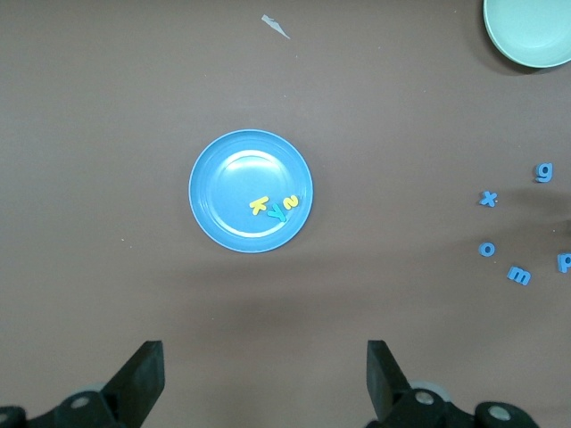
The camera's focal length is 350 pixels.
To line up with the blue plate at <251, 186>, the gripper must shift left.
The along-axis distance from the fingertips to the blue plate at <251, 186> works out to 16.3in.
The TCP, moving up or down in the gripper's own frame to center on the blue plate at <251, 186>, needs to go 3.0in up.
